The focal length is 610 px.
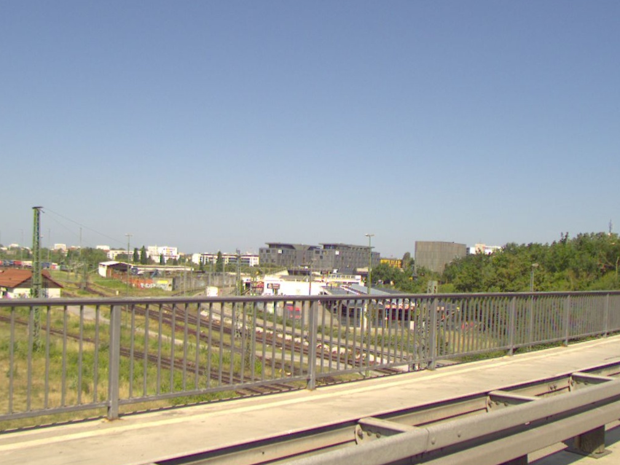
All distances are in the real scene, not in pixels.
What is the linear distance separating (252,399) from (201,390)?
4617 mm

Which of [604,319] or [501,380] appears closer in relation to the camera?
[501,380]

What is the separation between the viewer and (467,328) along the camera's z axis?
29.1 ft

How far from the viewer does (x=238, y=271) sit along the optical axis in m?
77.0

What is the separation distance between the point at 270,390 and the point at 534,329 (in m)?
39.4

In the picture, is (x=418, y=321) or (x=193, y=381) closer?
(x=418, y=321)

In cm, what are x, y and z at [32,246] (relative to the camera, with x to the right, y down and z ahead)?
(-2700, 129, 5741)

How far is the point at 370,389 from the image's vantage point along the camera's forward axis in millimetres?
49689

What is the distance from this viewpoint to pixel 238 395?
43726 millimetres

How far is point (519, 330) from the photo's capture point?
33.4 feet

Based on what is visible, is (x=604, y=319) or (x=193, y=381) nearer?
(x=604, y=319)

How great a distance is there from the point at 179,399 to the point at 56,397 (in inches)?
336

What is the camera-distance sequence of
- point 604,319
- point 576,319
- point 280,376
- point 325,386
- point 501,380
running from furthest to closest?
1. point 280,376
2. point 325,386
3. point 604,319
4. point 576,319
5. point 501,380

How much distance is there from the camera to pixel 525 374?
320 inches

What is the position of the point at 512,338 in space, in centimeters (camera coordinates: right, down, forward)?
(322, 165, 999)

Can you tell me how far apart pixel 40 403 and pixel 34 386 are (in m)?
5.80

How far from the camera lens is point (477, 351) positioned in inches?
356

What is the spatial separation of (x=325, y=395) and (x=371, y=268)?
1234cm

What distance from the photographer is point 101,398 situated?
39.6 meters

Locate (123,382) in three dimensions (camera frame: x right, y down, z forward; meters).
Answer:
(-14.36, 11.10, 45.40)

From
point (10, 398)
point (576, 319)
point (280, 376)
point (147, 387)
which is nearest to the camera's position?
point (576, 319)

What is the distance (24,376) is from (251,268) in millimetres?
21262

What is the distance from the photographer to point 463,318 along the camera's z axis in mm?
8837
